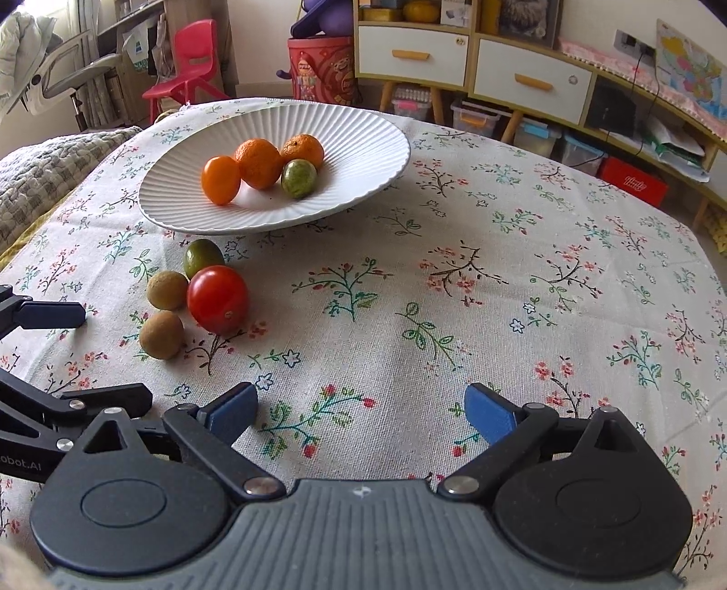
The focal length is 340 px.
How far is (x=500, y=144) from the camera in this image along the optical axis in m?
0.344

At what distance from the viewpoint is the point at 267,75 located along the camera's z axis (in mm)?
1314

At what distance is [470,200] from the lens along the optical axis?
0.851 ft

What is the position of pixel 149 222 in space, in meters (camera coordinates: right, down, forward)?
(-0.177, -0.072, 0.235)

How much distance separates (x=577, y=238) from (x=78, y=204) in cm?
51.0

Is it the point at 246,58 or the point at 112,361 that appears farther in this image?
the point at 246,58

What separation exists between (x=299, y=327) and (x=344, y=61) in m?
1.210

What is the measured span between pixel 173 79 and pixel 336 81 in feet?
2.430

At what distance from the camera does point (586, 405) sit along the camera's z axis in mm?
148

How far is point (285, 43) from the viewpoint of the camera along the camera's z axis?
1.157 m

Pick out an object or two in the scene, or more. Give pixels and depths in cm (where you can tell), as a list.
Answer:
- knitted cushion (46, 177)
- white ribbed plate (355, 136): 26.8 cm
- floral tablecloth (500, 295): 19.5 cm
- orange tomato (221, 179): 21.7 cm
- green fruit (299, 178): 22.9 cm
- red tomato (218, 300): 15.9 cm

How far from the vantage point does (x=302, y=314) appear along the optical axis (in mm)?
183

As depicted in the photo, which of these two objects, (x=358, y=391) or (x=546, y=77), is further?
(x=546, y=77)

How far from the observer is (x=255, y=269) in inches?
8.15

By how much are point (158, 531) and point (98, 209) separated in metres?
0.358

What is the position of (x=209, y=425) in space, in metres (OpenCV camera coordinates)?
(-0.042, 0.033, 0.084)

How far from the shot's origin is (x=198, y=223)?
0.186 meters

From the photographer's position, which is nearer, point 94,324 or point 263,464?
point 263,464
